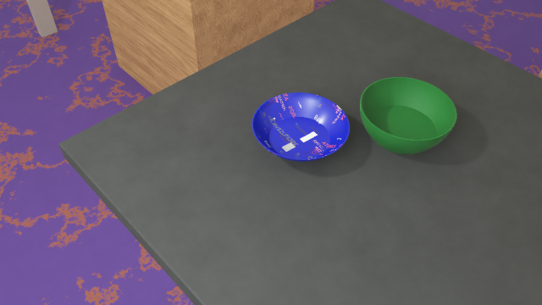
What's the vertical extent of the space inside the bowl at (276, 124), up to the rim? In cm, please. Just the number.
2.4
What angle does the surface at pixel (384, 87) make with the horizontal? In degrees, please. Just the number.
75
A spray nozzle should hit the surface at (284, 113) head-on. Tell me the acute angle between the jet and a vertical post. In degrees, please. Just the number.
44
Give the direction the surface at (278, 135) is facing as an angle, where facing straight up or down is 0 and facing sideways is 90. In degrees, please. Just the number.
0
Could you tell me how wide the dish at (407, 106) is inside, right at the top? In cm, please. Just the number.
11.7
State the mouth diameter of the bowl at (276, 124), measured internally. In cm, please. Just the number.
11.9
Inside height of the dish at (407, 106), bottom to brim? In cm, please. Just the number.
3.7
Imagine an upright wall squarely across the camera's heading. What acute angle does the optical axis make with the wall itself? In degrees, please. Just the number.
43
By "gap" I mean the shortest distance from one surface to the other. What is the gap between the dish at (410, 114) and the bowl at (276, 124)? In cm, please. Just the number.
1.7
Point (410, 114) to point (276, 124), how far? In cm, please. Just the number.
18.1
